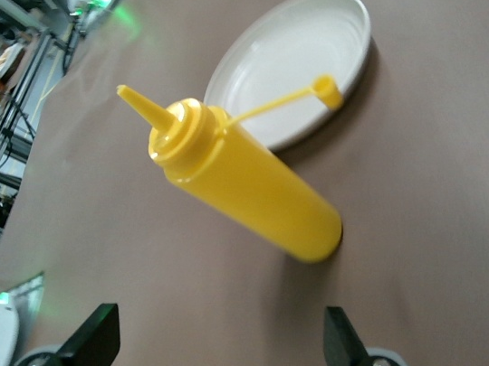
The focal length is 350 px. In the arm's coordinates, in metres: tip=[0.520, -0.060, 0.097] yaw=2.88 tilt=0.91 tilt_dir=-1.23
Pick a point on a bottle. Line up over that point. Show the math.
Bottle: at (206, 153)
Going straight down, the gripper lands at: (323, 343)
Offset right in the image: about 0.012 m (measured parallel to the ground, though from here the point appears left of the landing spot)
Offset up in the image: about 0.071 m
Image right, in the arm's axes = (cos(yaw), sin(yaw)) = (cos(2.88), sin(2.88)) = (-0.966, 0.259)
Image up, in the arm's axes = (-sin(yaw), cos(yaw)) = (-0.259, -0.966)
Move = offset right * image right + offset up * image up = 0.012 * (-0.966, 0.259) + 0.071 * (-0.259, -0.966) = (-0.030, -0.065) m
Goal = tip + move = (0.520, -0.060) + (-0.030, -0.065) = (0.490, -0.125) m
Length of the move = sqrt((-0.030)^2 + (-0.065)^2) = 0.072 m
Lined up to begin with (within 0.02 m)? 0.072 >= 0.02, so no
